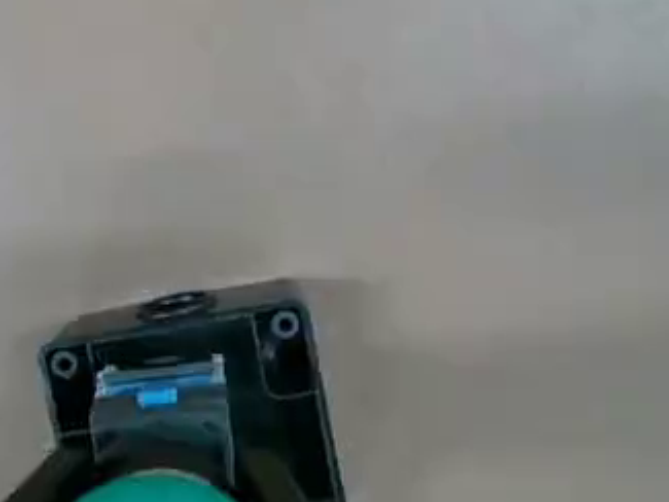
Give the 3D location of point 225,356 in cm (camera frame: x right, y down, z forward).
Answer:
(-2.8, 2.7, 20.1)

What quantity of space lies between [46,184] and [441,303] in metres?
0.120

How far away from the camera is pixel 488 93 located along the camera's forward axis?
23.0cm

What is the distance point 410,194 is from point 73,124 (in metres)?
0.099

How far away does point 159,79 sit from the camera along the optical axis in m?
0.222

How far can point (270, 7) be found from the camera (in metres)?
0.222

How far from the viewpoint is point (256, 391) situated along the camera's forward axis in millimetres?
203

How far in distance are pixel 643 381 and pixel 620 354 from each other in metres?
0.010

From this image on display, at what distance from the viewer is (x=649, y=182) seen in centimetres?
23.7

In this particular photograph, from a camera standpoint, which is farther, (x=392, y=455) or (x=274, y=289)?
(x=392, y=455)

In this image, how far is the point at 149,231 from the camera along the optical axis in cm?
22.8

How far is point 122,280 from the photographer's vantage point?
230 millimetres

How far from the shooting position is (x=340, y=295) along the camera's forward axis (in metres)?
0.235

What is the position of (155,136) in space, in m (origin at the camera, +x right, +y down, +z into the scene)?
(-0.052, -0.033, 0.225)

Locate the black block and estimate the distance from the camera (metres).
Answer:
(196, 375), 0.183 metres

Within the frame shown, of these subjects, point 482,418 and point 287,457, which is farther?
point 482,418

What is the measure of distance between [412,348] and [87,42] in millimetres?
129

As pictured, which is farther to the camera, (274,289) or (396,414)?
(396,414)
